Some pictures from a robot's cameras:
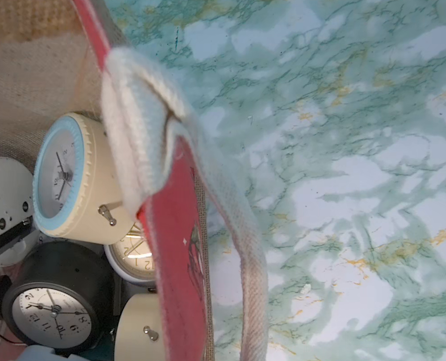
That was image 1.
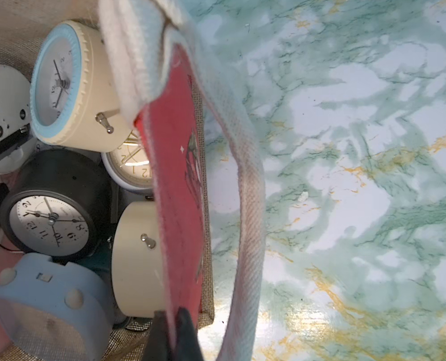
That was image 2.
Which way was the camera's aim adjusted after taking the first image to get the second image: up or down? down
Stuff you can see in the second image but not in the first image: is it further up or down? down
